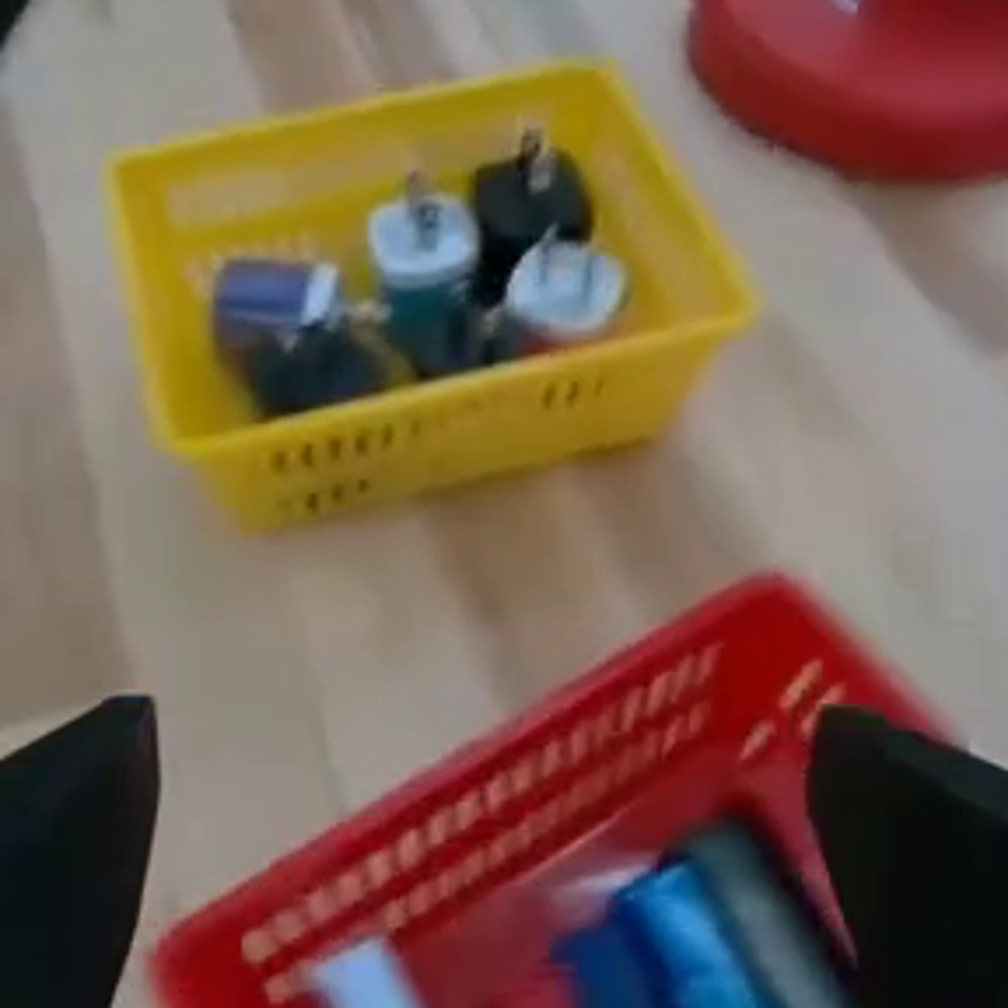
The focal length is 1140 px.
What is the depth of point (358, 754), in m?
0.28
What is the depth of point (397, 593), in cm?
30.6
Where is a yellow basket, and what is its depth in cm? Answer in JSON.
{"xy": [260, 187], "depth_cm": 33.7}
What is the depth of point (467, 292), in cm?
32.8
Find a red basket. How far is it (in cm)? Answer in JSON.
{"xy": [477, 862], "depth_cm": 24.6}
